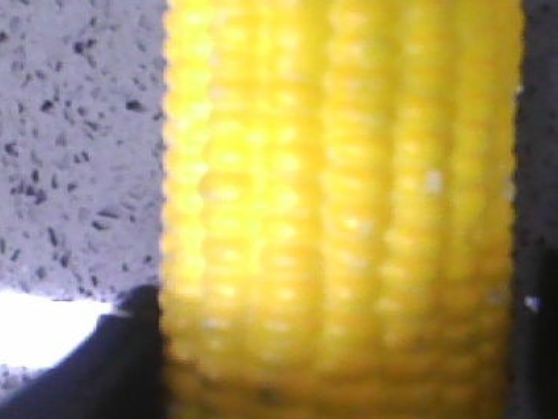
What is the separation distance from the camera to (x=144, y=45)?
13.8 cm

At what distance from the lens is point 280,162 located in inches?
3.52

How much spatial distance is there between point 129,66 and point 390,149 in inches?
2.65

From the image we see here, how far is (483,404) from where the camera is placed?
98 mm

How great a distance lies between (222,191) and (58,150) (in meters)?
0.06

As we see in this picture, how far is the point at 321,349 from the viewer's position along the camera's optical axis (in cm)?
9.1

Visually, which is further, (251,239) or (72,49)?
(72,49)

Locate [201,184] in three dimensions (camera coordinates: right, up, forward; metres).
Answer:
(-0.010, 0.003, 0.095)

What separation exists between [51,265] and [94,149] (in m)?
0.02

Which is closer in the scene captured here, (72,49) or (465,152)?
(465,152)

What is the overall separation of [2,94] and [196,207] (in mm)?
64

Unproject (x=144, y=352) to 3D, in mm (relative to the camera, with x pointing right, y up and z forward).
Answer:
(-17, -18, 101)

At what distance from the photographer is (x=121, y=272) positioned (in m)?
0.14

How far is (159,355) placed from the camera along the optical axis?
10.7cm

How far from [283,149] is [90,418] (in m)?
0.04

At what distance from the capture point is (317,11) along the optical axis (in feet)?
0.28

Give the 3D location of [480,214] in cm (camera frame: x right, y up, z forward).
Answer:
(2.6, -0.1, 9.4)

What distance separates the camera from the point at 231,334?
9.4 cm

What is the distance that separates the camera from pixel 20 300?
0.470 ft
